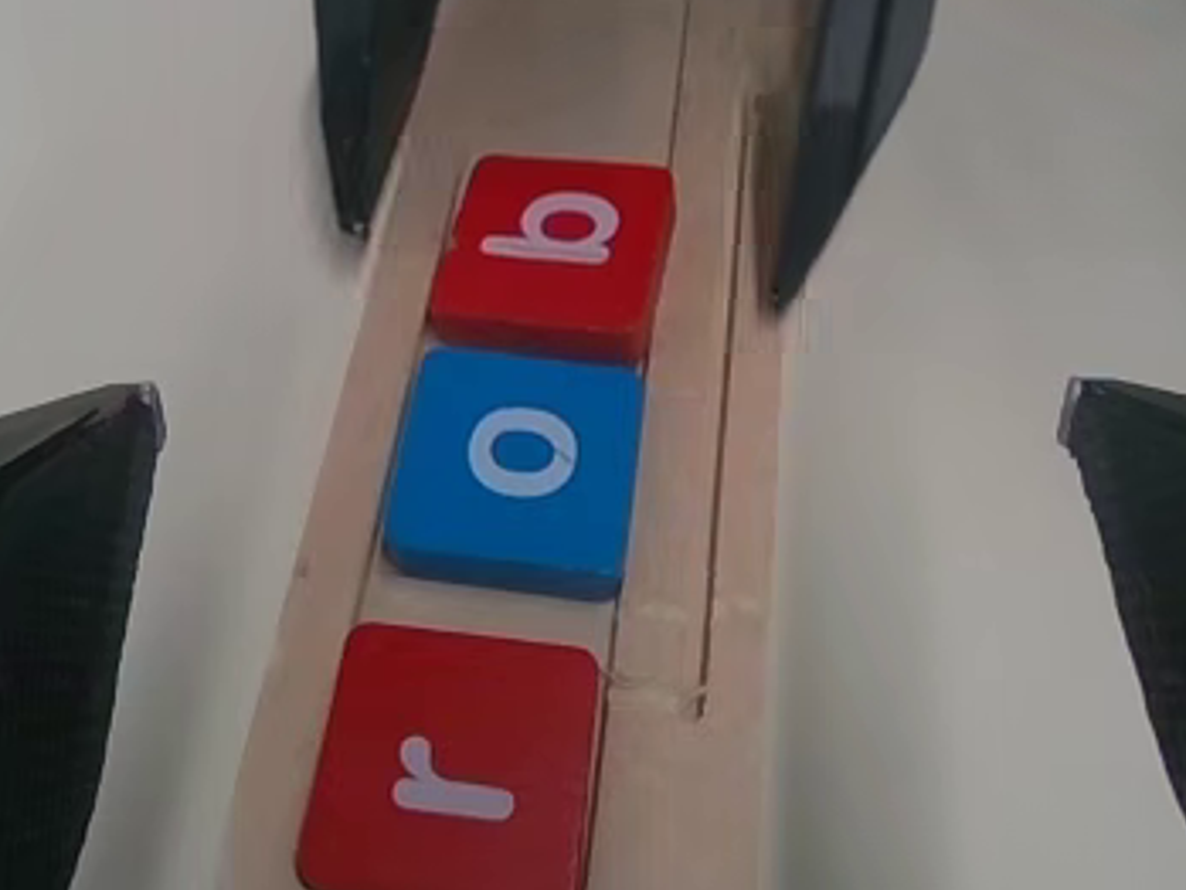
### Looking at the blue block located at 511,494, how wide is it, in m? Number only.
0.030

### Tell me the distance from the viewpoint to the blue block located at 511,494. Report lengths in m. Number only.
0.167

